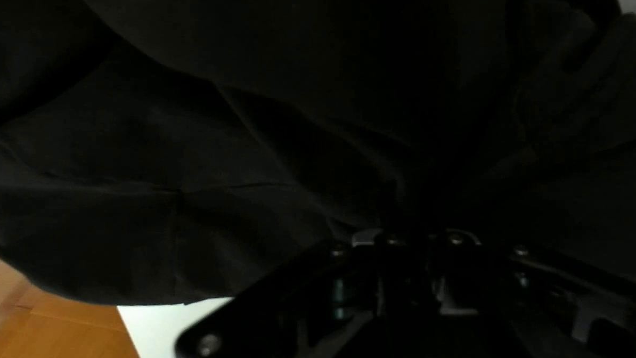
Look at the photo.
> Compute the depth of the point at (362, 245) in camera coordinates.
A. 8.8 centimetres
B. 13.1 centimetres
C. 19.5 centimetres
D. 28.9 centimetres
B.
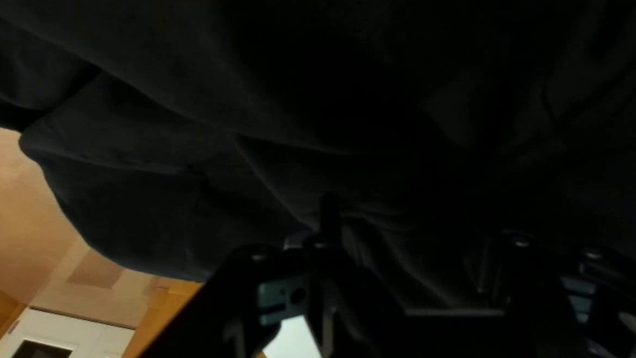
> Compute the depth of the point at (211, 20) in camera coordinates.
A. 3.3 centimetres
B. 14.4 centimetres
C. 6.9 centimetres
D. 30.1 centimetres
B.
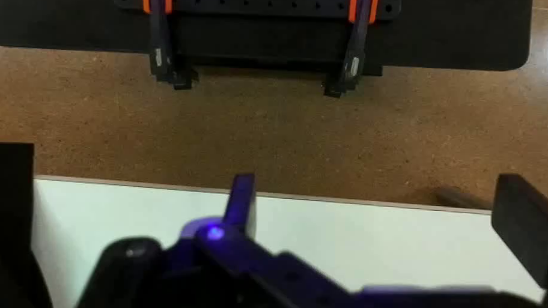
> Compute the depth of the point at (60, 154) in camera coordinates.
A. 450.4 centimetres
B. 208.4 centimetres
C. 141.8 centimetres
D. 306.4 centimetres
C.
